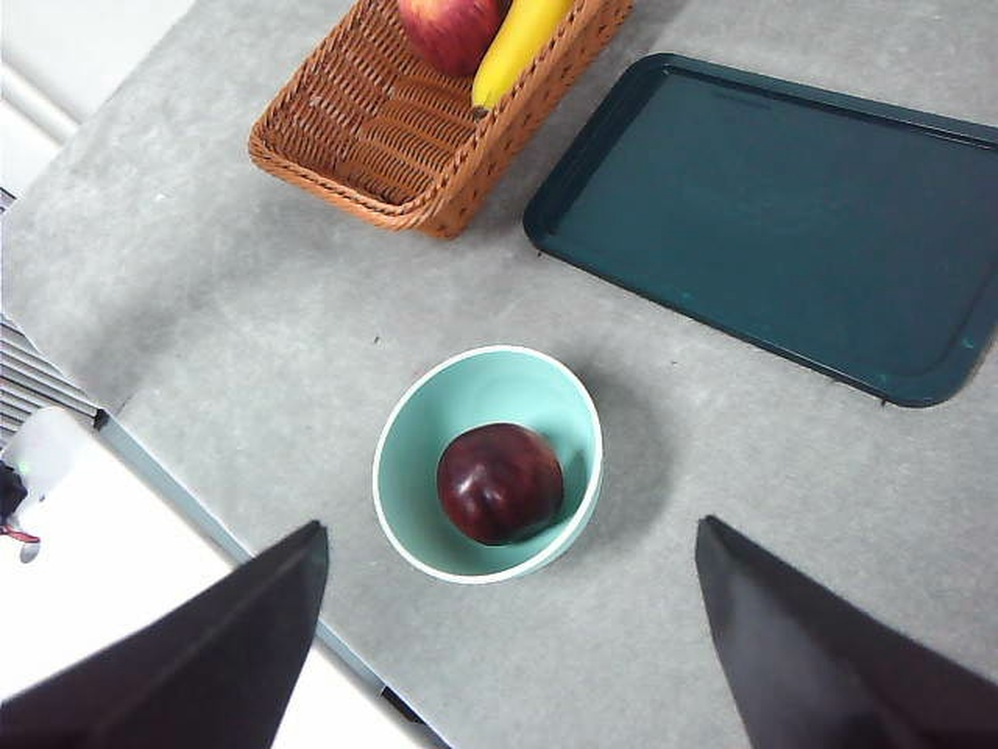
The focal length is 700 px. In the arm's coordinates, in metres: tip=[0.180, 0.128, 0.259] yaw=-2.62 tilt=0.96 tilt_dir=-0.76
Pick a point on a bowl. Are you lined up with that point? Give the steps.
Bowl: at (409, 437)
Spot straight below the gripper: (710, 690)
Gap right in the image ~ -0.138 m
Gap up in the image ~ 0.127 m
Image right, in the arm's axes = (cos(yaw), sin(yaw)) = (cos(-2.62), sin(-2.62)) = (-0.867, -0.498)
Image up, in the arm's axes = (-sin(yaw), cos(yaw)) = (0.498, -0.867)
Move = gap right * image right + gap up * image up = -0.138 * (-0.867, -0.498) + 0.127 * (0.498, -0.867) = (0.183, -0.041) m
Target = tip + move = (0.180, 0.128) + (0.183, -0.041) = (0.363, 0.087) m
Length of the move = sqrt(0.183**2 + (-0.041)**2) = 0.188 m
Lined up (within 0.02 m)? 0.188 >= 0.02, so no
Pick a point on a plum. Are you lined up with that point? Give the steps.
Plum: at (499, 482)
Spot straight below the gripper: (710, 690)
Gap right in the image ~ -0.077 m
Gap up in the image ~ 0.087 m
Image right, in the arm's axes = (cos(yaw), sin(yaw)) = (cos(-2.62), sin(-2.62)) = (-0.867, -0.498)
Image up, in the arm's axes = (-sin(yaw), cos(yaw)) = (0.498, -0.867)
Move = gap right * image right + gap up * image up = -0.077 * (-0.867, -0.498) + 0.087 * (0.498, -0.867) = (0.110, -0.037) m
Target = tip + move = (0.180, 0.128) + (0.110, -0.037) = (0.290, 0.091) m
Length of the move = sqrt(0.110**2 + (-0.037)**2) = 0.116 m
Lined up (within 0.02 m)? 0.116 >= 0.02, so no
